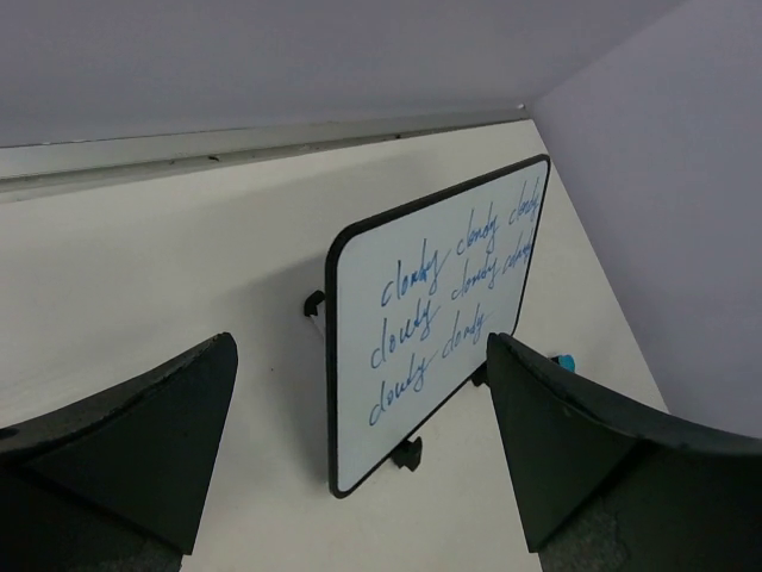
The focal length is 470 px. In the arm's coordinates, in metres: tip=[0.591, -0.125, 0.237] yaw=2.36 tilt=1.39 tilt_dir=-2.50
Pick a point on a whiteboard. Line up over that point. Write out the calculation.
Whiteboard: pixel (426, 274)
Going straight down, the gripper lands at: (163, 427)
Gap right in the picture ≈ 0.121 m
Gap up in the picture ≈ 0.104 m
Picture right, in the arm's axes = (cos(yaw), sin(yaw)) = (cos(2.36), sin(2.36)) = (-0.710, 0.704)
Picture up, in the arm's axes = (-sin(yaw), cos(yaw)) = (-0.704, -0.710)
Move = gap right × picture right + gap up × picture up = 0.121 × (-0.710, 0.704) + 0.104 × (-0.704, -0.710) = (-0.159, 0.011) m
Goal = tip + move = (0.591, -0.125) + (-0.159, 0.011) = (0.432, -0.114) m
Length of the move = √((-0.159)² + 0.011²) = 0.159 m
Lined up to begin with (within 0.02 m)? 0.159 ≥ 0.02, so no
